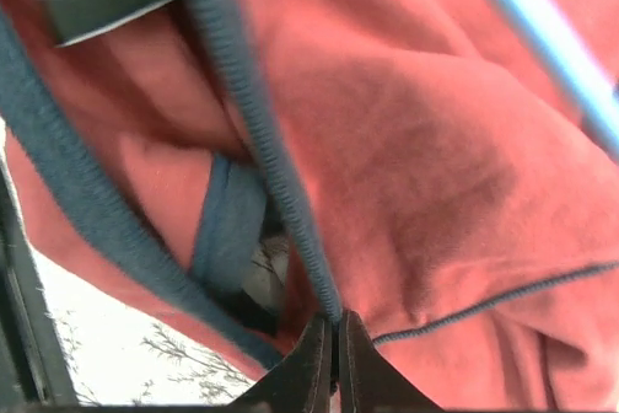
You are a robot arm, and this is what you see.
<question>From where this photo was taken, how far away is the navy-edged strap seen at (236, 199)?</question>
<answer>about 12.6 cm</answer>
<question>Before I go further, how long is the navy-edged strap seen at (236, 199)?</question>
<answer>about 3.6 cm</answer>
